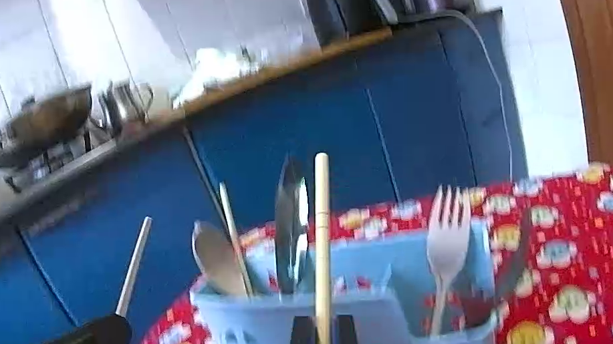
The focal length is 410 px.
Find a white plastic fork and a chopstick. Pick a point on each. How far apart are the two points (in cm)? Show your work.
White plastic fork: pixel (449, 216), depth ≈ 24.3 cm
Chopstick: pixel (323, 280), depth ≈ 13.1 cm
Offset in the image plane ≈ 8.2 cm
Depth offset = 24.3 - 13.1 = 11.2 cm
Total distance = √(offset in the image plane² + depth offset²) = √(8.2² + 11.2²) = 13.9 cm
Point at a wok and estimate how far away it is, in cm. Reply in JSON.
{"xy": [51, 120], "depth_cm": 72.5}
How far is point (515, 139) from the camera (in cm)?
147.7
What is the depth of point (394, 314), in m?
0.205
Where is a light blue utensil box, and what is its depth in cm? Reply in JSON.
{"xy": [249, 328], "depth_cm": 25.0}
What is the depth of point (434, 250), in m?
0.245
